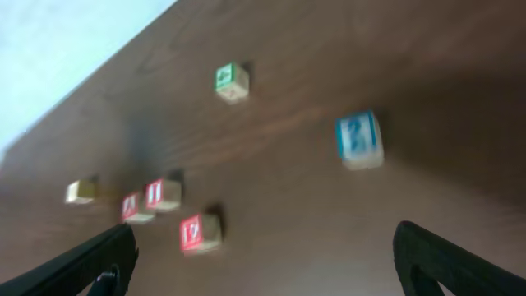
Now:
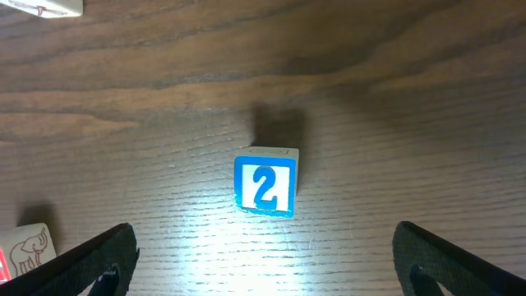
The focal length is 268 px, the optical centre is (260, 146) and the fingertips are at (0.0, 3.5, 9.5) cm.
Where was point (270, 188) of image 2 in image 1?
[359, 130]
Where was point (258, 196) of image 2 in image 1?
[352, 138]
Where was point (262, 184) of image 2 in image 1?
[354, 130]
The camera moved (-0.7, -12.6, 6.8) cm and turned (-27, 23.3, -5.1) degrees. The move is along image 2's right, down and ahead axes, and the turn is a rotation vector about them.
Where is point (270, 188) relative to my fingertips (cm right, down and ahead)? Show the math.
Same point in image 1: (359, 130)
Lens distortion: small
Corrected for the turn = (359, 130) rotated by (27, -23.3, 5.1) degrees = (257, -2)
Disparity in y = -2 - 188 = -190 px
Pixels from centre = -2 - 146 = -148 px
Depth = (focal length × move down - pixels from centre × move ahead) / disparity = (268 × (-12.6) - (-148) × 6.8) / (-190) = (-3376.8 - (-1006.4)) / (-190) = -2370.4 / (-190) = 12.5 cm
Right of the camera = (x - centre x) × depth / focal length = (270 - 260) × 12.5 / 268 = 0.5 cm
Down from the camera = (y - centre y) × depth / focal length = (188 - 146) × 12.5 / 268 = 2.0 cm
From the fingertips = (right, down, depth) - fingertips = (0.5, 2.0, 12.5) - (0.0, 3.5, 9.5) = (0.5, -1.5, 3.0) cm
If I closed now, would that point be between the fingertips? no
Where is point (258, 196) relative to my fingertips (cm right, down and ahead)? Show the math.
Same point in image 1: (352, 138)
Lens distortion: small
Corrected for the turn = (352, 138) rotated by (27, -23.3, 5.1) degrees = (248, 6)
Disparity in y = 6 - 196 = -190 px
Pixels from centre = 6 - 146 = -140 px
Depth = (focal length × move down - pixels from centre × move ahead) / disparity = (268 × (-12.6) - (-140) × 6.8) / (-190) = (-3376.8 - (-952)) / (-190) = -2424.8 / (-190) = 12.8 cm
Right of the camera = (x - centre x) × depth / focal length = (258 - 260) × 12.8 / 268 = -0.1 cm
Down from the camera = (y - centre y) × depth / focal length = (196 - 146) × 12.8 / 268 = 2.4 cm
From the fingertips = (right, down, depth) - fingertips = (-0.1, 2.4, 12.8) - (0.0, 3.5, 9.5) = (-0.1, -1.1, 3.3) cm
If I closed now, would that point be between the fingertips? no
